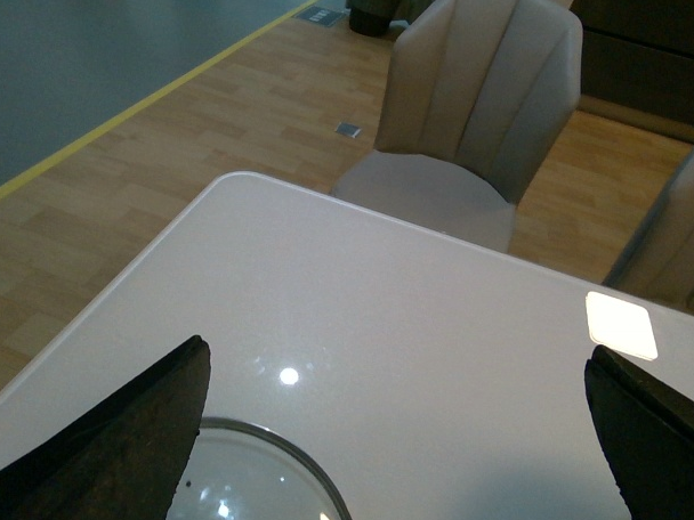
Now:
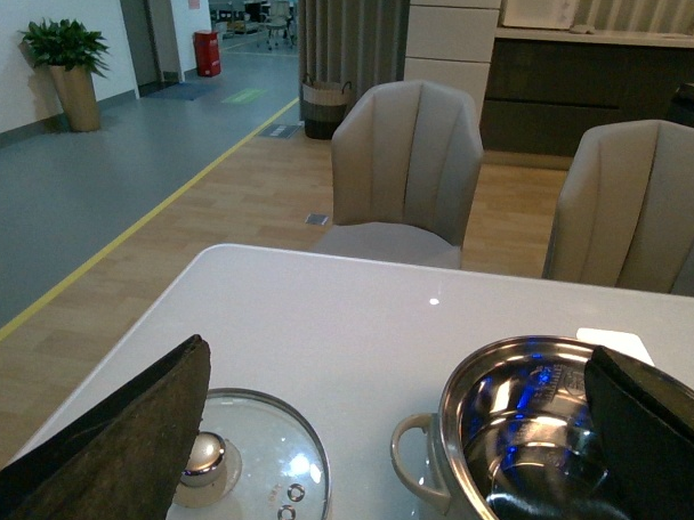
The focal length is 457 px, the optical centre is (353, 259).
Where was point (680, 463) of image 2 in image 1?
on the gripper
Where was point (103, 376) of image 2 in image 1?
[60, 356]
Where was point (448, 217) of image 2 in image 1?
[511, 166]
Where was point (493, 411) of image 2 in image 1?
out of view
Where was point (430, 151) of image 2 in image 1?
[510, 82]
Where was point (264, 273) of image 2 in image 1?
[296, 224]
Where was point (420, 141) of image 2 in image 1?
[500, 68]
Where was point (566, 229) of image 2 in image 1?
[666, 221]
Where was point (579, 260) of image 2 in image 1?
[664, 257]
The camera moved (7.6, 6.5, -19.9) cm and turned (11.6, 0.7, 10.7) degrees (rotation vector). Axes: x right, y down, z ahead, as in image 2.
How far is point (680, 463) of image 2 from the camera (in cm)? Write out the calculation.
Match in image 1: it moves with the camera, so can't triangulate
Depth by eye: about 7.4 cm
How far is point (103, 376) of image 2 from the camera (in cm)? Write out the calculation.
Match in image 1: (60, 356)
Lens distortion: small
Corrected for the turn = (60, 356) rotated by (-11.6, -0.7, -10.7) degrees = (62, 519)
Parallax in y = 519 - 376 = 143 px
Pixels from centre = 519 - 259 = 260 px
Depth = (focal length * move down - pixels from centre * move ahead) / parallax = (457 * 6.5 - 260 * (-19.9)) / 143 = (2970.5 - (-5174)) / 143 = 8144.5 / 143 = 57.0 cm
